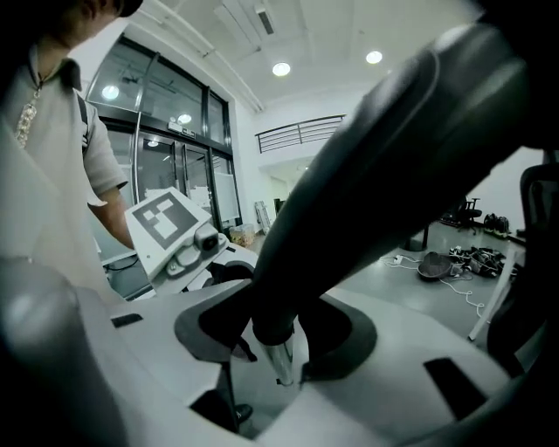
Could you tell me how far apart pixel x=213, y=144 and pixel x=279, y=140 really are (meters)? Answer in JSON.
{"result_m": 2.54}

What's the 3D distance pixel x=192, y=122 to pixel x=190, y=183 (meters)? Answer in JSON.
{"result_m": 1.60}

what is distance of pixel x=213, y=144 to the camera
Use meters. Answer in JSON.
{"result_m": 2.89}

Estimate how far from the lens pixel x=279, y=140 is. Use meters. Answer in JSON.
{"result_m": 4.47}

